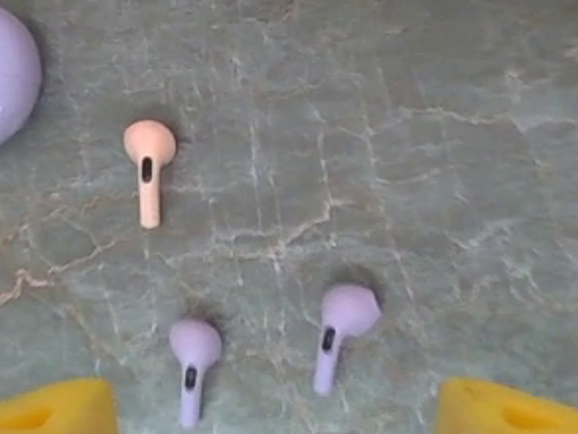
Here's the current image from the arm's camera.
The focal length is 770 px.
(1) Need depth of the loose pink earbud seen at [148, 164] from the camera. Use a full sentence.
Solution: The range from the camera to the loose pink earbud seen at [148, 164] is 23.2 cm.
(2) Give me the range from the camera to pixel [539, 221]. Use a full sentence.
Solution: Pixel [539, 221] has a depth from the camera of 21.6 cm.
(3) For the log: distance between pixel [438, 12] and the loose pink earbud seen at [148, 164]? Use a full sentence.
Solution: Measured in 3D, the distance from pixel [438, 12] to the loose pink earbud seen at [148, 164] is 9.7 cm.
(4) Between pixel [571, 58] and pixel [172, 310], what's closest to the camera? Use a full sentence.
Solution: Depth-wise, of pixel [571, 58] and pixel [172, 310], the nearer is pixel [571, 58].
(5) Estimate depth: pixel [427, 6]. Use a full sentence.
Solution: In camera coordinates, pixel [427, 6] has a depth of 22.0 cm.
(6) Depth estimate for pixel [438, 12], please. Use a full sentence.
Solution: Pixel [438, 12] appears at a camera distance of 22.0 cm.
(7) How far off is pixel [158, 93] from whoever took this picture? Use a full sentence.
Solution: From the look of it, pixel [158, 93] is 24.2 cm from the camera.
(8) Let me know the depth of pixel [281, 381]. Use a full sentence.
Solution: The estimated depth of pixel [281, 381] from the camera is 23.6 cm.
